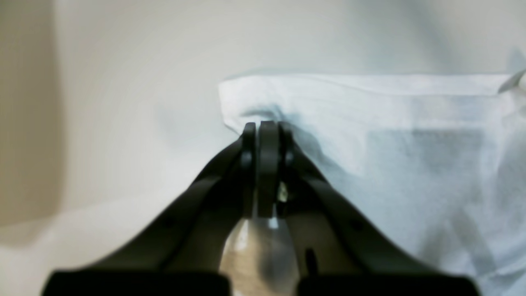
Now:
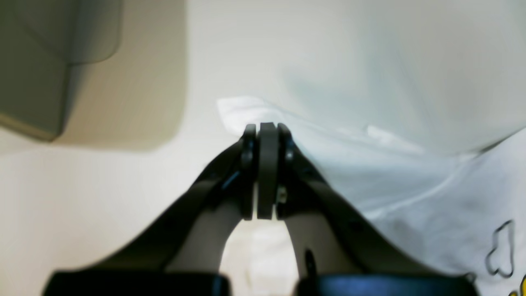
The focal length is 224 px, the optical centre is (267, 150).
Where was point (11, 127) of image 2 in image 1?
out of view
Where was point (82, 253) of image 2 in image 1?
out of view
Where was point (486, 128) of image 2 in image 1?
out of view
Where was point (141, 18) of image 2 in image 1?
out of view
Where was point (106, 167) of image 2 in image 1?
out of view
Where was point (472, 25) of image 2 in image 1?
out of view
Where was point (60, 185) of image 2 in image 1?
out of view
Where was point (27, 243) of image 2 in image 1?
out of view
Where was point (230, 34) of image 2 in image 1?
out of view
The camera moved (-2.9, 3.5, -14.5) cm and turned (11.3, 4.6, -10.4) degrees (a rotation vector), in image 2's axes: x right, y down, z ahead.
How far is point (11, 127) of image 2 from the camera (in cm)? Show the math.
Match in image 1: out of view, so can't triangulate
Estimated depth ≈ 20.8 cm
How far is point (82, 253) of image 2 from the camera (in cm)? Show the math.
Match in image 1: out of view, so can't triangulate
Estimated depth ≈ 22.4 cm
